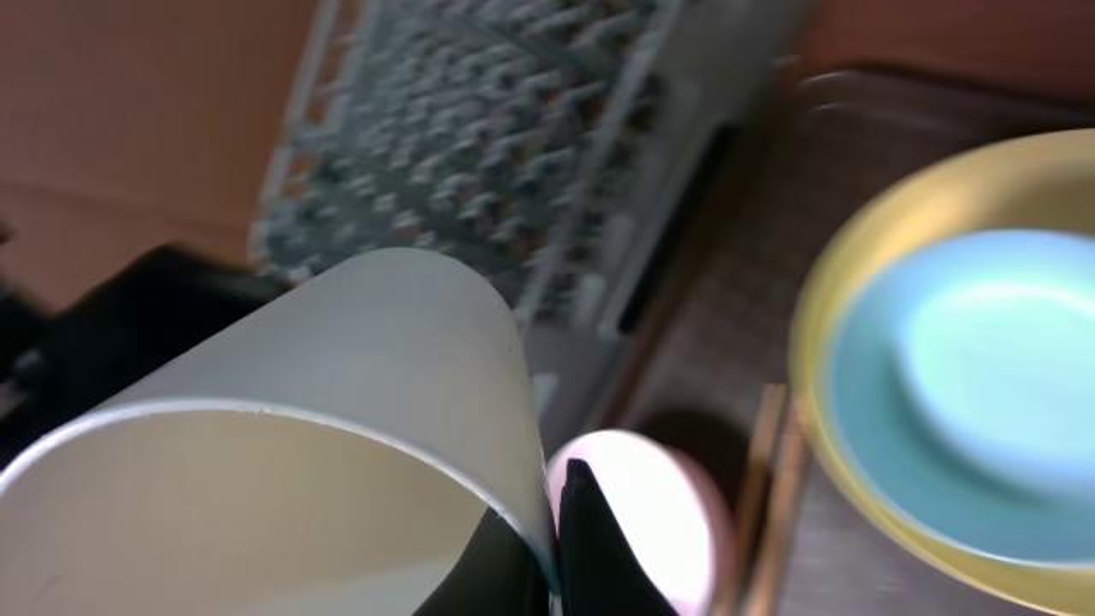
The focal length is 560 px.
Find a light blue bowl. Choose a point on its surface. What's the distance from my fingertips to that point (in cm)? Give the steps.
Where the fingertips would meet: at (541, 509), depth: about 9.5 cm
Light blue bowl: at (960, 394), depth: about 24.5 cm
Forward = object depth - fingertip depth = 24.5 - 9.5 = 15.0 cm
Right of the fingertips: about 18.7 cm
Down from the fingertips: about 0.5 cm
Distance = sqrt(forward^2 + right^2 + down^2) = sqrt(15.0^2 + 18.7^2 + 0.5^2) = 24.0 cm
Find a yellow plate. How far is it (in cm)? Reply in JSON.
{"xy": [1017, 185], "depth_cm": 23.4}
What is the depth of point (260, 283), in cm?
23.3
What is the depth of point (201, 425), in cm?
9.9
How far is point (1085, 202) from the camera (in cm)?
22.4
